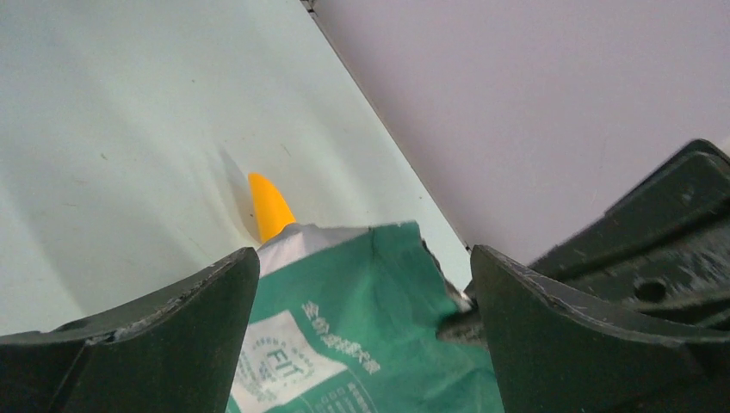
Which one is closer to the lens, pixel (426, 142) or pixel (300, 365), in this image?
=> pixel (300, 365)
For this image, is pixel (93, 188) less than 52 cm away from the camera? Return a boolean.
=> True
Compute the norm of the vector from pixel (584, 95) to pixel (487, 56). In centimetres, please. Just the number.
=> 17.7
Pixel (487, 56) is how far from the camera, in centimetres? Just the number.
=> 66.4
